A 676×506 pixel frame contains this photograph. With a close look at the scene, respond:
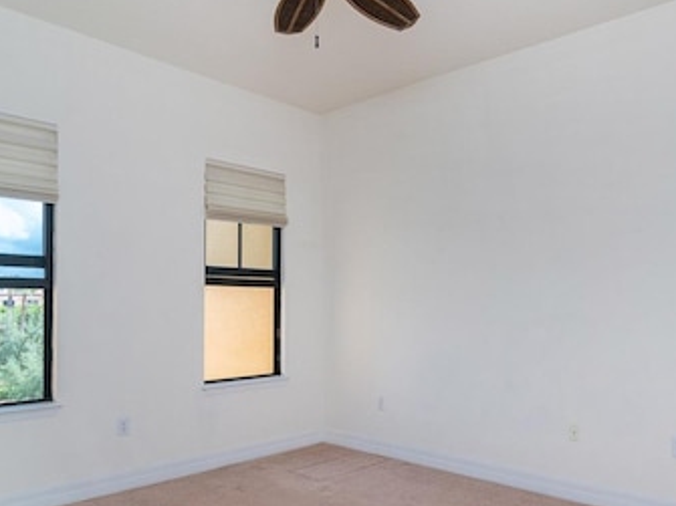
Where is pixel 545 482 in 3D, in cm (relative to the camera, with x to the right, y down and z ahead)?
(127, 141, 339)

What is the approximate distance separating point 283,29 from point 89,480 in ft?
9.24

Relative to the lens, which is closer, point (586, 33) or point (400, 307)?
point (586, 33)

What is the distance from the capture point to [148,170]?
4.10m

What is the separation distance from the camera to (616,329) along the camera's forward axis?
10.3 ft

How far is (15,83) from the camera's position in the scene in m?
3.62

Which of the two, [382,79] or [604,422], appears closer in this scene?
[604,422]

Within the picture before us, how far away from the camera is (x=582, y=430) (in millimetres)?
3256

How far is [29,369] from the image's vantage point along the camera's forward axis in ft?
11.9

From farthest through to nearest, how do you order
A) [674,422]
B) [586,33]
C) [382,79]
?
[382,79] > [586,33] > [674,422]

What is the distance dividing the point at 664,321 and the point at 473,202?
148 cm

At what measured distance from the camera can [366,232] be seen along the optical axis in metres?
4.70

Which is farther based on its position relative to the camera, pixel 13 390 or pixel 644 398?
pixel 13 390

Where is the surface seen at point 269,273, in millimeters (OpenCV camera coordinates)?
(-516, 173, 4792)

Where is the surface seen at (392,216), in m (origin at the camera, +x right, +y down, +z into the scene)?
(0.43, -0.27, 4.51)

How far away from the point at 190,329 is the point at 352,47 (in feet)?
7.10

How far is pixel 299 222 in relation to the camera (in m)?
4.93

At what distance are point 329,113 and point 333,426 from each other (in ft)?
8.53

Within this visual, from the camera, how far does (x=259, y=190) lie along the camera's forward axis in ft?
15.3

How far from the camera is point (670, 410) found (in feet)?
9.50

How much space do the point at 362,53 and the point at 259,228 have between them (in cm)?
161

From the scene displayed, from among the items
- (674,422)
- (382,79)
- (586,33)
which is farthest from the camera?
(382,79)

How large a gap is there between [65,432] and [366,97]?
308cm
